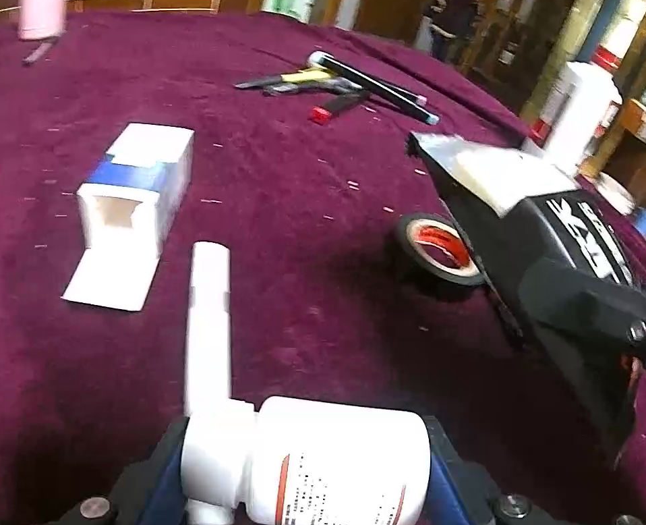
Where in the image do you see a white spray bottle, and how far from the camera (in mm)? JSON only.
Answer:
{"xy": [330, 466], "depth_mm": 86}

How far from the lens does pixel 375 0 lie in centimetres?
409.4

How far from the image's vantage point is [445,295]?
0.23 meters

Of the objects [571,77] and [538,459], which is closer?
[538,459]

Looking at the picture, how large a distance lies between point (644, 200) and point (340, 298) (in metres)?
2.88

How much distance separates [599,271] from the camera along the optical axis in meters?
0.11

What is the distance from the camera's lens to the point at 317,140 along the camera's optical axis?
330mm

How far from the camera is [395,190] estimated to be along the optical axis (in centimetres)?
30.3

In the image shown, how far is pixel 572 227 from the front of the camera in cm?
12.0

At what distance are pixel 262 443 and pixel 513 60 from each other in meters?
3.92

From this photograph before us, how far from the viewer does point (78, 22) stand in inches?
18.65

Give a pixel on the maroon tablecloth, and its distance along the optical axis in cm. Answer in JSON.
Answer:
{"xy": [37, 335], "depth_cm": 14.0}

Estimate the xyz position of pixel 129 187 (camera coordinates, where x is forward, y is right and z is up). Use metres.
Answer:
(0.171, -0.086, 0.036)

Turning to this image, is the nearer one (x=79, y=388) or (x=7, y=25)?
(x=79, y=388)

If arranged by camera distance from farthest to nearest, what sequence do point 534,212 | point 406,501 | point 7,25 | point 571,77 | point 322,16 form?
1. point 322,16
2. point 7,25
3. point 571,77
4. point 534,212
5. point 406,501

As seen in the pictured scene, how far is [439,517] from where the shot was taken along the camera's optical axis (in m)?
0.08

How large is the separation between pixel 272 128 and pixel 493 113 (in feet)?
1.33

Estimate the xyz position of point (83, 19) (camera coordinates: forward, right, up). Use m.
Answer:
(0.486, -0.359, 0.393)

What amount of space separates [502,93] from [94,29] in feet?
10.67
